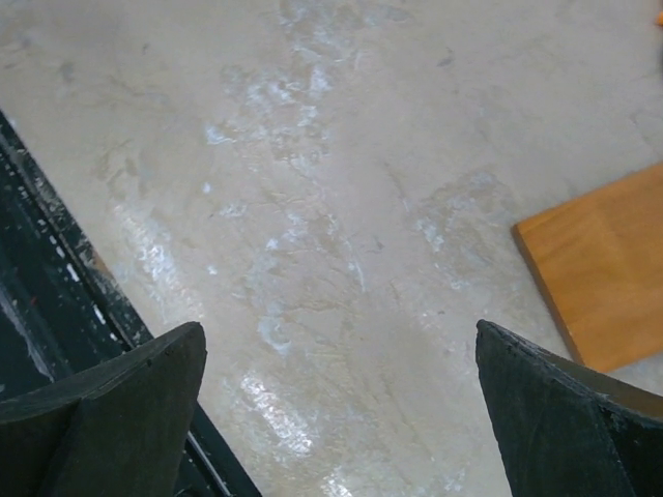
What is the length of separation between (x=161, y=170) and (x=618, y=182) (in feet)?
1.197

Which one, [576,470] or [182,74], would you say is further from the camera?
[182,74]

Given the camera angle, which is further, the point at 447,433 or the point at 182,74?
the point at 182,74

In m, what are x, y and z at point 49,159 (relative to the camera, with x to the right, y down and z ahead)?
(-0.254, -0.080, 0.410)

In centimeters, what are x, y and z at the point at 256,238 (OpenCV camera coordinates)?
(-6.1, -0.8, 37.1)

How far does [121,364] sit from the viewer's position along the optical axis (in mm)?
102

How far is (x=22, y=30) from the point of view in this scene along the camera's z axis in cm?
44.0

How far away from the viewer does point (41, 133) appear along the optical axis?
41.7 centimetres

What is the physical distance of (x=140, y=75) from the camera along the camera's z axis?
413mm

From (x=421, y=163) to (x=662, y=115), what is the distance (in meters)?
0.192

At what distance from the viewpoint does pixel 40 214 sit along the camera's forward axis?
0.406m

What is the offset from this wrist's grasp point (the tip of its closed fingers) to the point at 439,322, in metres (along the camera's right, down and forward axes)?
(0.080, 0.028, 0.192)

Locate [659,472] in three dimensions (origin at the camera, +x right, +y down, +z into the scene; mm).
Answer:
(46, 31, 60)

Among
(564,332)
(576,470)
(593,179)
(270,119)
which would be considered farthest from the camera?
(270,119)

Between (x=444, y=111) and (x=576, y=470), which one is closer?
(x=576, y=470)

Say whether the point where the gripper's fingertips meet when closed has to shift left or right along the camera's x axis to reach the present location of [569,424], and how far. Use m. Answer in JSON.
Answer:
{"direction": "right", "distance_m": 0.043}

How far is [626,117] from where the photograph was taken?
1.133ft

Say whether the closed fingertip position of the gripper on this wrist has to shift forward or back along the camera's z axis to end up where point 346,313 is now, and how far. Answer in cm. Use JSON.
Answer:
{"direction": "forward", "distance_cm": 20.3}

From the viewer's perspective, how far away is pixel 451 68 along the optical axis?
14.67 inches

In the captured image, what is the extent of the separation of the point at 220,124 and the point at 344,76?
0.115m

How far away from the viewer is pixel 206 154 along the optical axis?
1.281 ft

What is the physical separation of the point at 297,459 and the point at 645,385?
26.0 centimetres

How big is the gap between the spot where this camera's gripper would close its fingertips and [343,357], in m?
0.205

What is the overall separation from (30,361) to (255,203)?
231mm

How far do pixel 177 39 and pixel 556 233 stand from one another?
1.196ft

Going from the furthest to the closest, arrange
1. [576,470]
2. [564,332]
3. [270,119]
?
[270,119], [564,332], [576,470]

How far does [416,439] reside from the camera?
32.8cm
